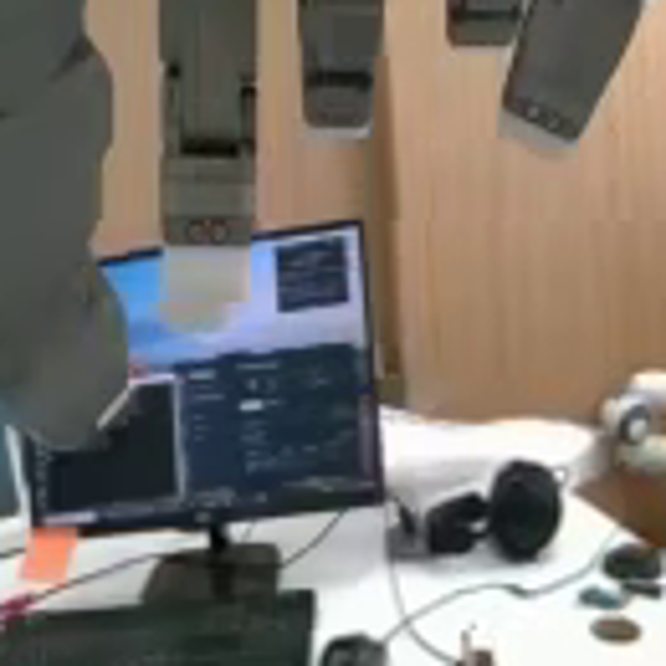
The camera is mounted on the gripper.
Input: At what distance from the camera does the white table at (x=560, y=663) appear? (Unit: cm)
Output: I'd say 80.6 centimetres.
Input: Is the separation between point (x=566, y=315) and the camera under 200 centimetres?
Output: No
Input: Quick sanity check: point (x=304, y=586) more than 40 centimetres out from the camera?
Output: Yes
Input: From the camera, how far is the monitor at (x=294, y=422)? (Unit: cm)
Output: Roughly 105.6 centimetres.
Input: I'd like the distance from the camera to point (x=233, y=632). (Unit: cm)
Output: The depth is 90.7 centimetres.
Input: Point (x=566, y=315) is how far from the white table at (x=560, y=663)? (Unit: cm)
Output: Around 209.0 centimetres, point to point.
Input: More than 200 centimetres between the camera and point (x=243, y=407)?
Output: No
